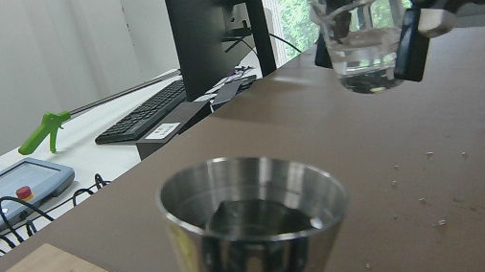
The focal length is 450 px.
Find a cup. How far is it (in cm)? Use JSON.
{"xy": [253, 224], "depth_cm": 14.1}
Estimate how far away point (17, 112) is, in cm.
262.4
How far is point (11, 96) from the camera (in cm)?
259.5
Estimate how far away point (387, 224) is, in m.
0.487
